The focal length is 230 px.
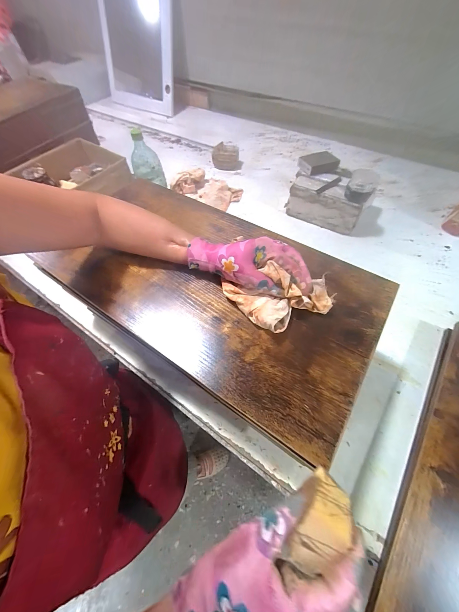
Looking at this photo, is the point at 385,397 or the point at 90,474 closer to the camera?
the point at 90,474

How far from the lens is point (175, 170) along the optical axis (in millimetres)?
1019

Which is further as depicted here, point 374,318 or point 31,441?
point 374,318

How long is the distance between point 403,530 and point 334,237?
0.631 m

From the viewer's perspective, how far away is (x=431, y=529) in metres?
0.317

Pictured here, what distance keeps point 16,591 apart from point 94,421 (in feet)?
0.386

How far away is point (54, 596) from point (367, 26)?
3.986 feet

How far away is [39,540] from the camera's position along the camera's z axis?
0.164 m

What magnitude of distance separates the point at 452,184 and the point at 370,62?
1.578ft

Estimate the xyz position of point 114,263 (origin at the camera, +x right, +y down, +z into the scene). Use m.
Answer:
(-0.191, -0.071, 0.379)

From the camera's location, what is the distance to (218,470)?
43.98 inches

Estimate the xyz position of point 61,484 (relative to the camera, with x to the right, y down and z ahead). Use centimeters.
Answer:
(-13.5, 14.3, 18.4)

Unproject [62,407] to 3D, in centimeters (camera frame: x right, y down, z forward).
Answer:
(-15.5, 9.4, 21.3)

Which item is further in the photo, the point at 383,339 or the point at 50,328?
the point at 383,339

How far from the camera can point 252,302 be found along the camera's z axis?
30.7 cm

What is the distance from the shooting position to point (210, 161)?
0.914 meters

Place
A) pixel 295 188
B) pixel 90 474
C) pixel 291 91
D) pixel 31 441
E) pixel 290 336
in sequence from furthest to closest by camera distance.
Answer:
pixel 291 91 > pixel 295 188 > pixel 290 336 > pixel 90 474 > pixel 31 441

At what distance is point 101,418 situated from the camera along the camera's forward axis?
0.876ft

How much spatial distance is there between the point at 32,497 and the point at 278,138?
123.0 cm

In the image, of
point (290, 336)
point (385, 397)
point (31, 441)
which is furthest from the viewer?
point (385, 397)

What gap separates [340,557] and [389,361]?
1.351 ft

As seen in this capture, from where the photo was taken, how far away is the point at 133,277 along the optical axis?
36.3cm

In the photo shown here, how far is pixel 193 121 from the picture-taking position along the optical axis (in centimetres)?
109.4
